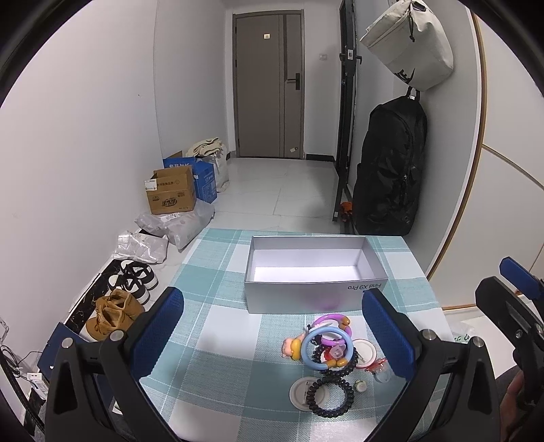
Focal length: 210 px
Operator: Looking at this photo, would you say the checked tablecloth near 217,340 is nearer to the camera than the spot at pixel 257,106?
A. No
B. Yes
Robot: B
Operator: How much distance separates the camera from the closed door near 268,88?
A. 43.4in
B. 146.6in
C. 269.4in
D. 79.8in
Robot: D
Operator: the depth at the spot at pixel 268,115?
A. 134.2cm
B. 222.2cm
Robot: B
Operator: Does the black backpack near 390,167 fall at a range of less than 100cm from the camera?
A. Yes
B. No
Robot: A
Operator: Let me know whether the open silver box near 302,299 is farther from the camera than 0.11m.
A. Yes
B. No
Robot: A
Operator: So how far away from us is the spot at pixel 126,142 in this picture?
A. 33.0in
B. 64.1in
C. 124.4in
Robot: A
